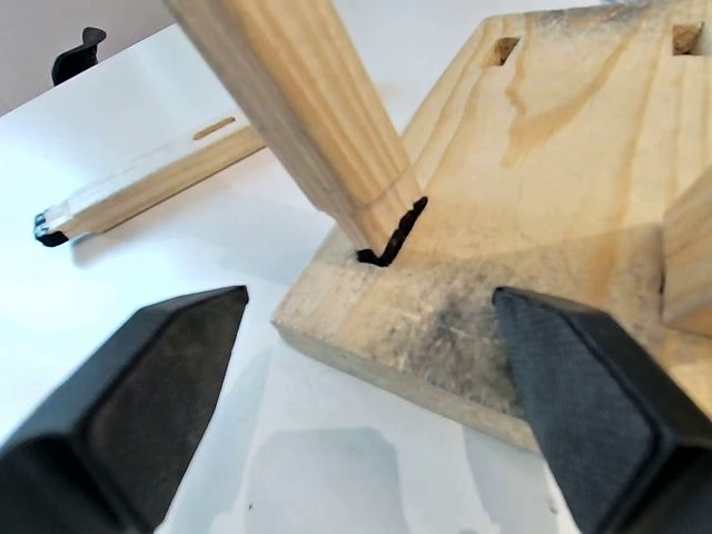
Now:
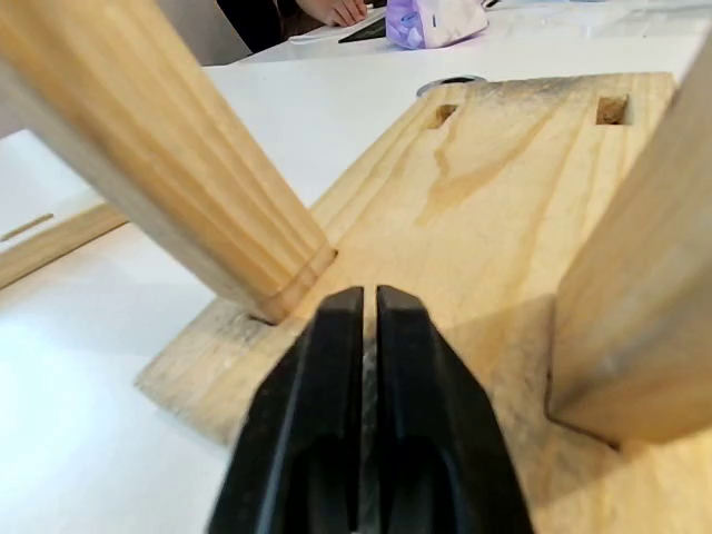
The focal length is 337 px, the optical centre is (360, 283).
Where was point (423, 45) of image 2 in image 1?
out of view
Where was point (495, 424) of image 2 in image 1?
on the gripper
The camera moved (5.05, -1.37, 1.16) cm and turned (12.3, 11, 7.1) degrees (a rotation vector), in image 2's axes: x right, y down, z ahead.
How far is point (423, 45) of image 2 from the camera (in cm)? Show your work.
Match in image 1: out of view, so can't triangulate
Depth by eye ≈ 42.0 cm
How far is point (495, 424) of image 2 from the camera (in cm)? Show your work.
Match in image 1: it moves with the camera, so can't triangulate
Depth by eye ≈ 6.0 cm
